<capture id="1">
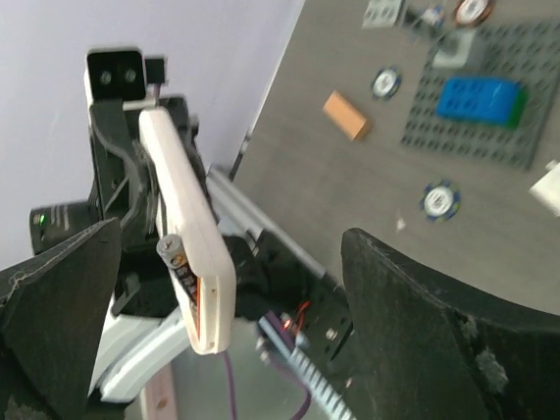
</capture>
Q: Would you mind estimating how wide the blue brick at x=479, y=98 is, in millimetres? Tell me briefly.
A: Close to 38 mm.
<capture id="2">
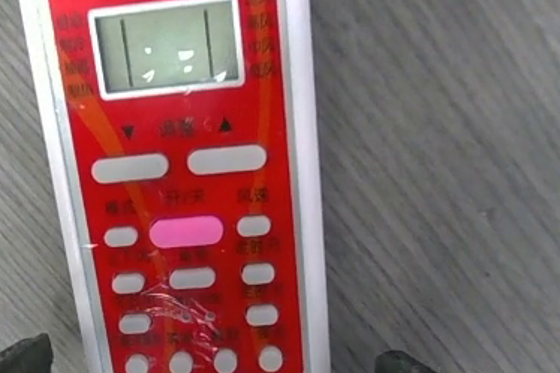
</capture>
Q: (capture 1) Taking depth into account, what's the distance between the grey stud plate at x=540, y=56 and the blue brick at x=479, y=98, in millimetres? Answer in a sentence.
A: It's about 65 mm.
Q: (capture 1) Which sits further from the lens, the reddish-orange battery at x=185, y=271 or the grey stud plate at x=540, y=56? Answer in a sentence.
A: I think the grey stud plate.
